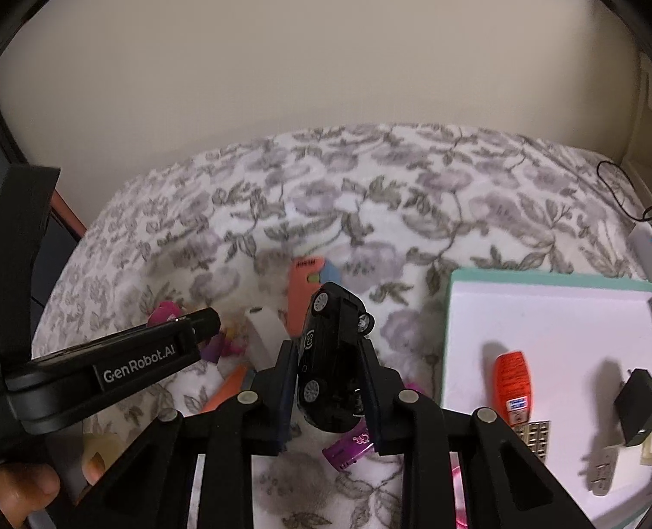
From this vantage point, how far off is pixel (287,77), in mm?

around 375 millimeters

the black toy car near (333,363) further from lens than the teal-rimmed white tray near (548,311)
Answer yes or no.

no

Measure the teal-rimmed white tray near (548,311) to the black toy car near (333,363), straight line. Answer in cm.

around 19.0 centimeters

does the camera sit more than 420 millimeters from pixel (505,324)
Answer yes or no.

no

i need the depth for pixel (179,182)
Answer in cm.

around 45.5 centimeters

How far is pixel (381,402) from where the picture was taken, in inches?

around 2.9 inches

